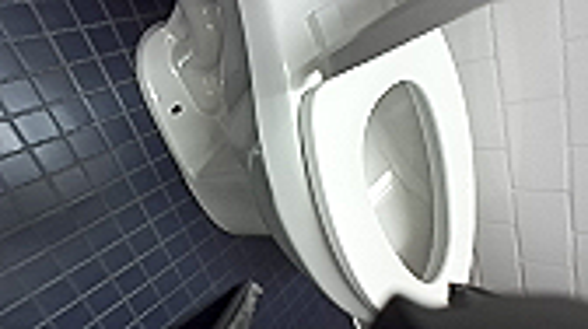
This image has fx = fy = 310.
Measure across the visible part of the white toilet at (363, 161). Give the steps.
True span ~ 51.3 cm
Edges: (180, 161), (470, 161)
Apparent span = 470 - 180 = 290 px
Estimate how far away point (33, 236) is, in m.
0.500
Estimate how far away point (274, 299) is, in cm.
80.4
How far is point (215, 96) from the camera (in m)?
0.636
